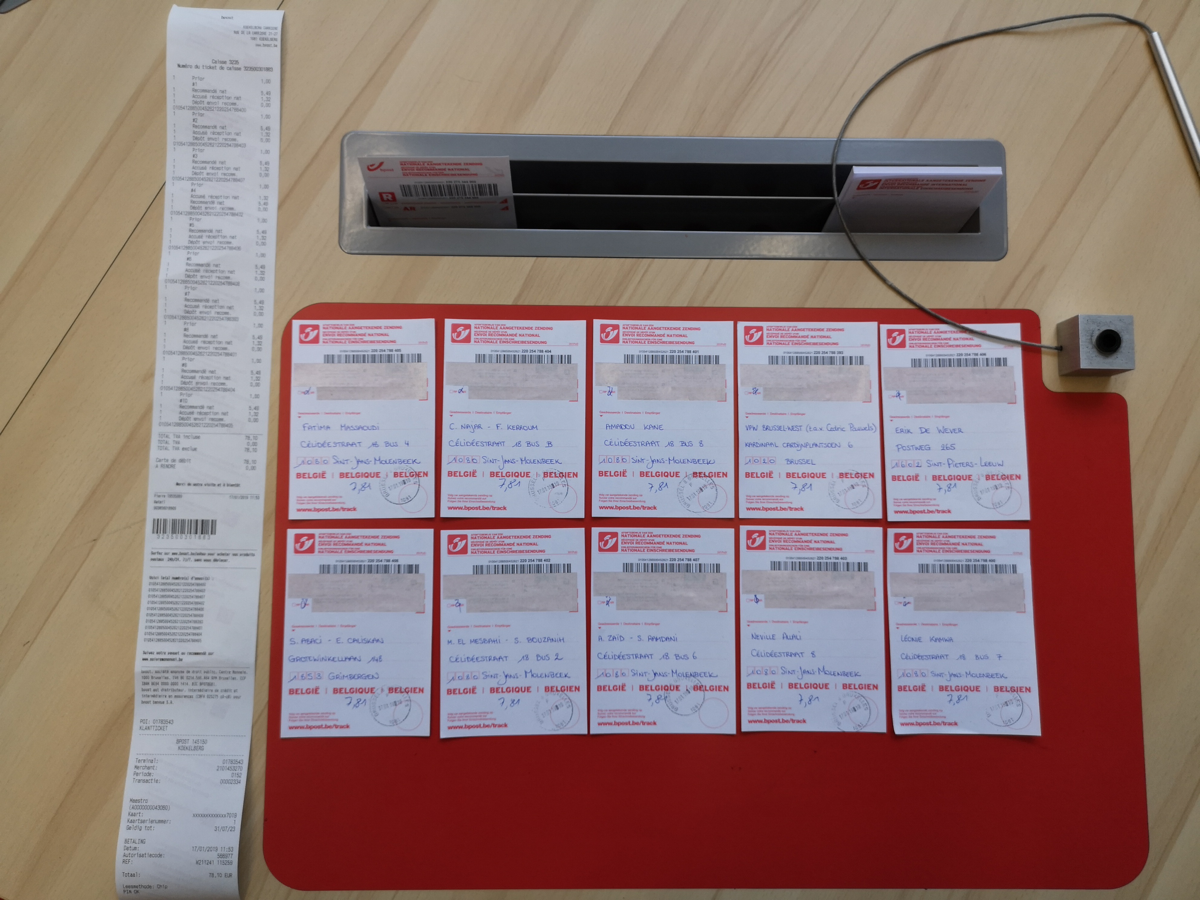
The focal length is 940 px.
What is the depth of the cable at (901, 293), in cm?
70.9
